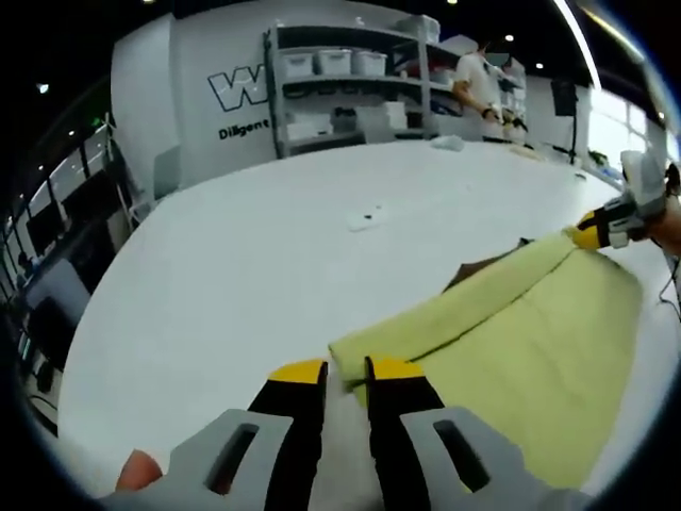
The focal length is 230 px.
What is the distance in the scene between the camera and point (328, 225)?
0.930ft

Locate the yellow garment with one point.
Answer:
(532,341)

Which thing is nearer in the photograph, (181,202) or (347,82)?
(181,202)

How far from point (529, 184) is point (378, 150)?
0.49 m

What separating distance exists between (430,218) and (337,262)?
0.14 metres

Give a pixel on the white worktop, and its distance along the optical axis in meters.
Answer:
(266, 277), 0.208 meters

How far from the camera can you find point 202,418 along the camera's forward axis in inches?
3.70

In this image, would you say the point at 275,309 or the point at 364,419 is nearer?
the point at 364,419

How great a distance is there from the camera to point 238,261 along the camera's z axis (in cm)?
23.4

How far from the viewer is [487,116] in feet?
3.37

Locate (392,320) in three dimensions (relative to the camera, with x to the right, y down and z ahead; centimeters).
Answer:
(2.9, 4.1, 13.5)

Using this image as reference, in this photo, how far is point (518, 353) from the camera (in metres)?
0.11

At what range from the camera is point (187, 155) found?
1714mm

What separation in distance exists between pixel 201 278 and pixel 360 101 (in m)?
2.76

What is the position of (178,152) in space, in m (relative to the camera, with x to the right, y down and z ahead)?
(-1.283, -0.784, 1.254)

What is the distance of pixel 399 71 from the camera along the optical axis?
2.14 metres

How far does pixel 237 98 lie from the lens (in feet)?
5.52

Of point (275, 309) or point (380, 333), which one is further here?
point (275, 309)

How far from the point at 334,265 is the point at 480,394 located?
164mm
